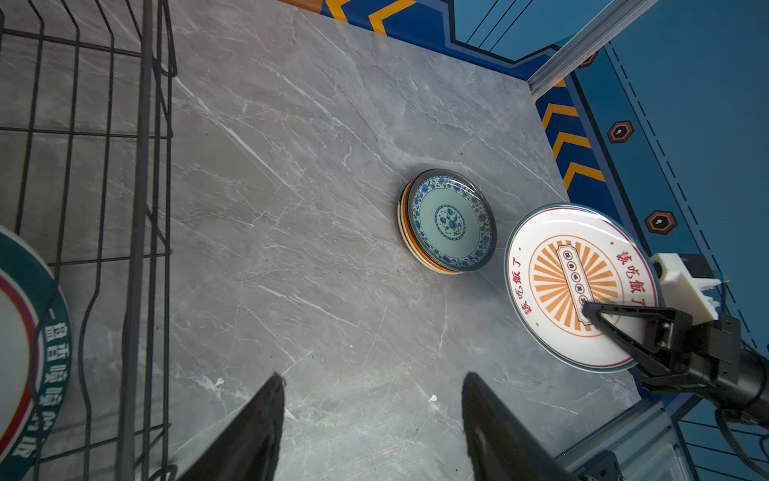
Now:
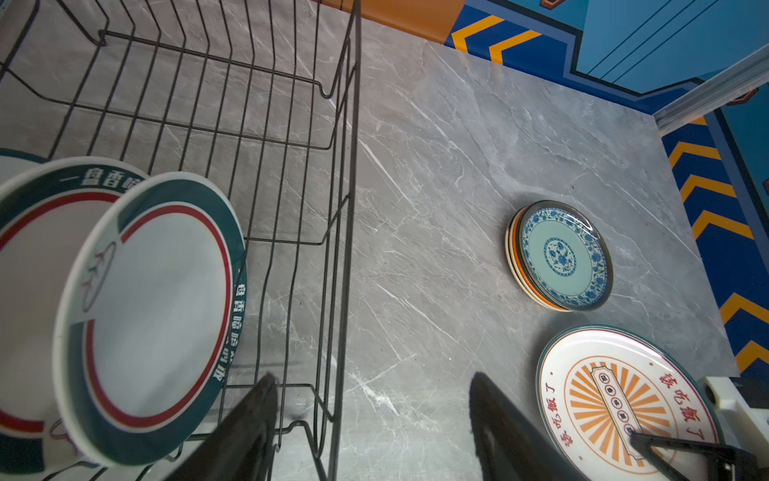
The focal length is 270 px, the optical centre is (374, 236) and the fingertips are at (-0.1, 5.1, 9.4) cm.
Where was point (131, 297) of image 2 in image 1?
out of view
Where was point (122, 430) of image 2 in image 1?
out of view
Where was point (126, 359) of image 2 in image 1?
out of view
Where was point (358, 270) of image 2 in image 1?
[233, 274]
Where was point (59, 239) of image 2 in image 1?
out of view
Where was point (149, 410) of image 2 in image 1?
out of view
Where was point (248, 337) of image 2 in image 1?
[81, 386]
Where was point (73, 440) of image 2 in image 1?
out of view
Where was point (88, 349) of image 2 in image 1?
out of view
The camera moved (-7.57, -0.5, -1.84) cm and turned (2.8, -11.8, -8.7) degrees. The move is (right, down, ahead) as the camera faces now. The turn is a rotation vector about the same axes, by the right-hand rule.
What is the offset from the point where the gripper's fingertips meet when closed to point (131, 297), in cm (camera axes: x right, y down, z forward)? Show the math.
Same point in image 1: out of view, so can't triangulate
Depth ≈ 16.6 cm
Right of the camera ≈ -15.0 cm
Down from the camera ≈ 3.5 cm
From the fingertips = (right, down, depth) − fingertips = (-15.0, 3.5, 16.6) − (-0.1, 5.1, 9.4) = (-14.9, -1.6, 7.2) cm
Between the fingers? no
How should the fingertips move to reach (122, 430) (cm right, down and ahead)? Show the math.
Same point in image 1: out of view, so can't triangulate
Depth ≈ 15.0 cm
Right of the camera ≈ -14.1 cm
Down from the camera ≈ 10.1 cm
From the fingertips = (right, down, depth) − fingertips = (-14.1, 10.1, 15.0) − (-0.1, 5.1, 9.4) = (-14.0, 5.0, 5.6) cm
Between the fingers? no
